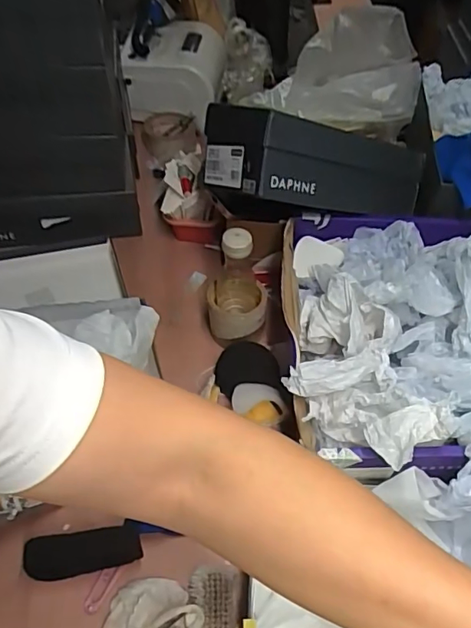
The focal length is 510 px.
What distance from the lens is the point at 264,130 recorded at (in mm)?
663

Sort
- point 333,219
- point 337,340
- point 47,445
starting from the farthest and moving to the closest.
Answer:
point 333,219, point 337,340, point 47,445

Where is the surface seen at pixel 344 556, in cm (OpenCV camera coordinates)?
(5.5, 12.4, 23.9)

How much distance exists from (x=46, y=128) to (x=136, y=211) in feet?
0.577

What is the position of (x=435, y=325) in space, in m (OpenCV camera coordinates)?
(0.263, 0.016, 0.652)

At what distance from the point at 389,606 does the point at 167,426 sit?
14.8cm

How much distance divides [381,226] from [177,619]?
603 millimetres

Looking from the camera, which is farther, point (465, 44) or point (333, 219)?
point (465, 44)

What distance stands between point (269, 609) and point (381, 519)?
32.7cm

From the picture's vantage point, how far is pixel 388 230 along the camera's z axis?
0.777 m

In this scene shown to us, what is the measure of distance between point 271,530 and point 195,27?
3.480 feet

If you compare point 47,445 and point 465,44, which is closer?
point 47,445

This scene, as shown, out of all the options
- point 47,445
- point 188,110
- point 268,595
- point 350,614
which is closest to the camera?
point 47,445

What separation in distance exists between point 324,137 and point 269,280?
0.257 meters

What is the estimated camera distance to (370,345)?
0.579 m

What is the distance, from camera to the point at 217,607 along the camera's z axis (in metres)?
0.532

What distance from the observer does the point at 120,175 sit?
879mm

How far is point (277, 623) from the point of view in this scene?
0.499m

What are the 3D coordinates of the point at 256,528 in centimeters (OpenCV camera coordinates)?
(1.1, 11.3, 25.3)

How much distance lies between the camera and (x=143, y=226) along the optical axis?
965 mm

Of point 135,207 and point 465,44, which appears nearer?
point 135,207

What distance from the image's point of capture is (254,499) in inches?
9.88

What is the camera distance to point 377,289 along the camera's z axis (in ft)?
2.043
